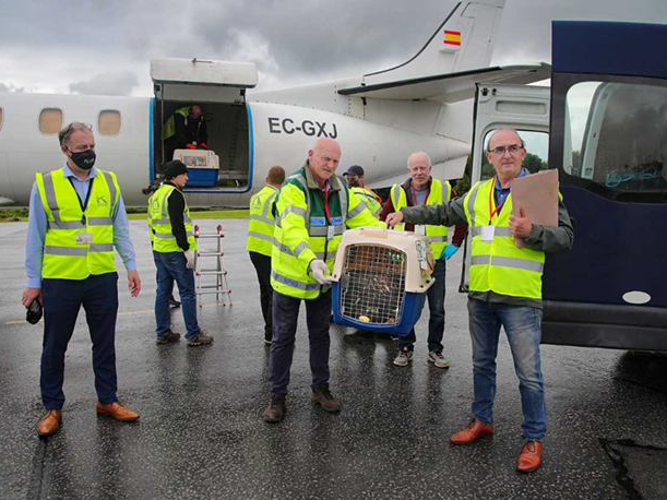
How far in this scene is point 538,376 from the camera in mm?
3058

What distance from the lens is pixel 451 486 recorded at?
2.80m

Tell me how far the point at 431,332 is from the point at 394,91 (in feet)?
20.6

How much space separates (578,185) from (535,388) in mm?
1573

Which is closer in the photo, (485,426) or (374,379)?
(485,426)

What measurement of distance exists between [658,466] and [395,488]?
164 centimetres

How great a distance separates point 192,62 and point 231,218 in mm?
31998

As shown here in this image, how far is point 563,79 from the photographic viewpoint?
12.1ft

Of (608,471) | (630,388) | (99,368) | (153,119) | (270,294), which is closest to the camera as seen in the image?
(608,471)

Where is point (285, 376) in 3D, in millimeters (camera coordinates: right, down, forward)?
(-358, 935, 3701)

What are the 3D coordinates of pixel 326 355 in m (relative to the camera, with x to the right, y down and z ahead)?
(-0.05, 0.82, 3.88)

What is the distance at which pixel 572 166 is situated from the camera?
374 cm

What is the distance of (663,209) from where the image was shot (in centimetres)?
363

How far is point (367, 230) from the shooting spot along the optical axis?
343cm

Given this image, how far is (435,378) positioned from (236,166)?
7624mm

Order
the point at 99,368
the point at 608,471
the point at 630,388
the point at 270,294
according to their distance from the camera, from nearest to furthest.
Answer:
the point at 608,471 < the point at 99,368 < the point at 630,388 < the point at 270,294

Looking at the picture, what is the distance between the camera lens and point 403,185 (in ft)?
16.1

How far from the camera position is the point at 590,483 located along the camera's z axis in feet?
9.42

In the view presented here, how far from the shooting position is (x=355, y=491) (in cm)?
273

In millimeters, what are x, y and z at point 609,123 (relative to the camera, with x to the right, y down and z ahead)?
(2057, -940, 3784)

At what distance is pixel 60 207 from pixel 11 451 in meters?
1.58

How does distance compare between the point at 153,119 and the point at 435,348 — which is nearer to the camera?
the point at 435,348

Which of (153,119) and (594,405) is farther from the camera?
(153,119)
